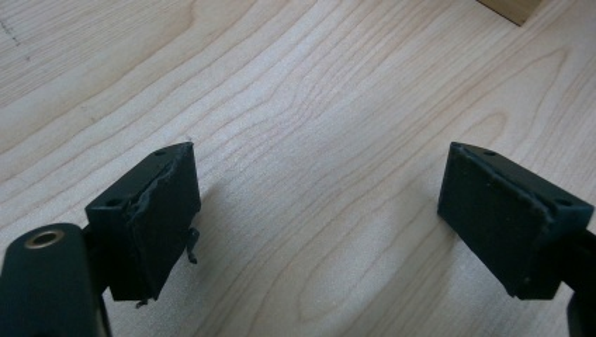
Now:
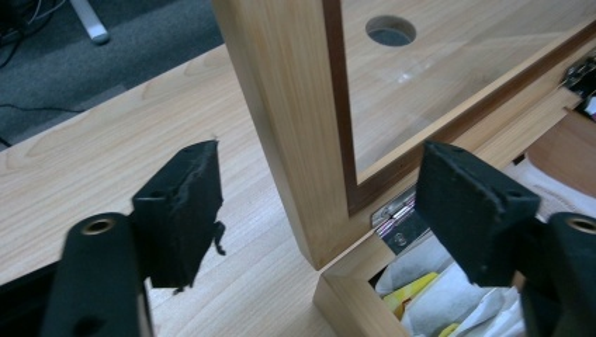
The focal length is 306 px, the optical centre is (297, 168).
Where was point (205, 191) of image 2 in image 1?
on the gripper
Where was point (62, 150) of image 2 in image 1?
out of view
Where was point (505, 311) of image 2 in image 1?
out of view
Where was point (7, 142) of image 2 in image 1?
out of view
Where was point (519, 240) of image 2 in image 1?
on the gripper
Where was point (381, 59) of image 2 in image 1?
out of view
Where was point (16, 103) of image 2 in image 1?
out of view
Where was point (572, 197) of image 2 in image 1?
out of view
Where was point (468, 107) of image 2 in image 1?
out of view
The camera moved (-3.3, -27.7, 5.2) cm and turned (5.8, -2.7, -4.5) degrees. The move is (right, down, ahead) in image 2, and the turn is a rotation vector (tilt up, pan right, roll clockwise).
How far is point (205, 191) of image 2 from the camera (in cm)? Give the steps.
Same point in image 1: it moves with the camera, so can't triangulate
Depth by eye: about 8.8 cm
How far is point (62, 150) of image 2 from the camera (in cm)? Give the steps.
Same point in image 1: out of view, so can't triangulate
Depth by eye: about 22.9 cm
